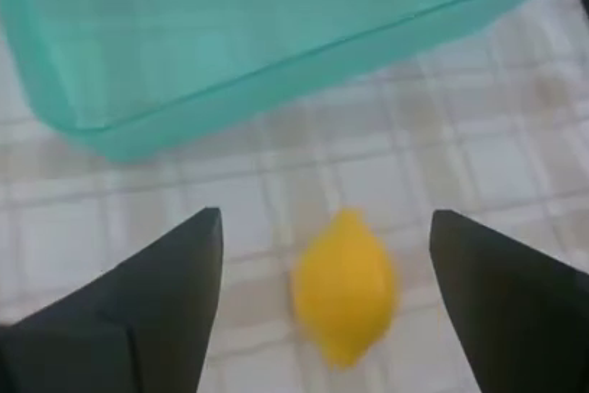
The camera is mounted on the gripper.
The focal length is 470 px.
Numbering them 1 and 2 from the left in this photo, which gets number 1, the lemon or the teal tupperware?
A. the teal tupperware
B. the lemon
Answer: A.
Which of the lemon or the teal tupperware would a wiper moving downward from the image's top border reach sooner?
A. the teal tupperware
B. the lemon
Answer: A.
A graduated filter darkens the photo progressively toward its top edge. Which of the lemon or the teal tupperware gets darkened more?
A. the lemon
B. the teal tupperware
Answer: B.
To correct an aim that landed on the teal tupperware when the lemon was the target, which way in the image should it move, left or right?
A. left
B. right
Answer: B.
